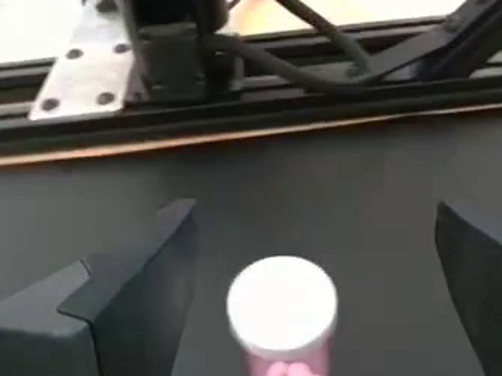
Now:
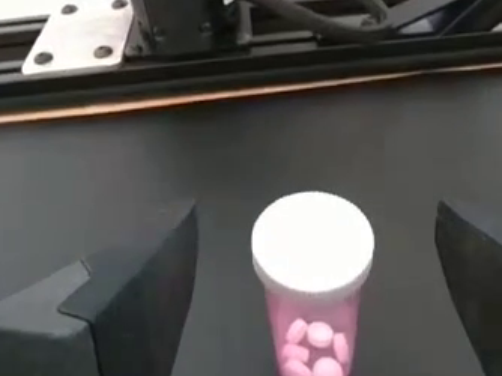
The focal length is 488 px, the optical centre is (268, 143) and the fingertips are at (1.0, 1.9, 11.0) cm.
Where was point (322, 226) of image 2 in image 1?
[291, 290]
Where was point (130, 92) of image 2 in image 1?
[131, 135]
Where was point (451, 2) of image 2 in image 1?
[429, 52]
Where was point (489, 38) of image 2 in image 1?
[467, 83]
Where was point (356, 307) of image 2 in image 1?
[329, 353]
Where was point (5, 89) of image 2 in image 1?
[12, 133]
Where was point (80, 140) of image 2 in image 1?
[84, 180]
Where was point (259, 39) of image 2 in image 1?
[251, 86]
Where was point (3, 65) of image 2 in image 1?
[11, 107]
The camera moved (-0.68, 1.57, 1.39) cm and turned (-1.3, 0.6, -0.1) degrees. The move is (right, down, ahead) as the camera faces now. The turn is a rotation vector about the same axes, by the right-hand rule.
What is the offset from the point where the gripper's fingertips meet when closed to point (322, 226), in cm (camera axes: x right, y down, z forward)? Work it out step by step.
Same point in image 1: (291, 290)
Lens distortion: small
With the camera's turn undone = (291, 290) rotated by (1.3, -0.6, 0.1) degrees = (286, 278)
Parallax in y = 278 − 226 = 52 px
Pixels from centre = 278 − 143 = 135 px
Depth = (focal length × move down − pixels from centre × move ahead) / parallax = (488 × 1.57 − 135 × 1.39) / 52 = (766.16 − 187.65) / 52 = 578.51 / 52 = 11.1 cm
Right of the camera = (x − centre x) × depth / focal length = (322 − 268) × 11.1 / 488 = 1.2 cm
Down from the camera = (y − centre y) × depth / focal length = (226 − 143) × 11.1 / 488 = 1.9 cm
From the fingertips = (right, down, depth) − fingertips = (1.2, 1.9, 11.1) − (1.0, 1.9, 11.0) = (0.2, 0.0, 0.1) cm
Between the fingers? yes
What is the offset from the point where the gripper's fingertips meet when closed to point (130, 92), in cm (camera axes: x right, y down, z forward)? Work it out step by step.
Same point in image 1: (131, 135)
Lens distortion: small
With the camera's turn undone = (131, 135) rotated by (1.3, -0.6, 0.1) degrees = (125, 124)
Parallax in y = 124 − 92 = 32 px
Pixels from centre = 124 − 143 = -19 px
Depth = (focal length × move down − pixels from centre × move ahead) / parallax = (488 × 1.57 − (-19) × 1.39) / 32 = (766.16 − (-26.41)) / 32 = 792.57 / 32 = 24.8 cm
Right of the camera = (x − centre x) × depth / focal length = (130 − 268) × 24.8 / 488 = -7.0 cm
Down from the camera = (y − centre y) × depth / focal length = (92 − 143) × 24.8 / 488 = -2.6 cm
From the fingertips = (right, down, depth) − fingertips = (-7.0, -2.6, 24.8) − (1.0, 1.9, 11.0) = (-8.0, -4.5, 13.8) cm
Between the fingers? no
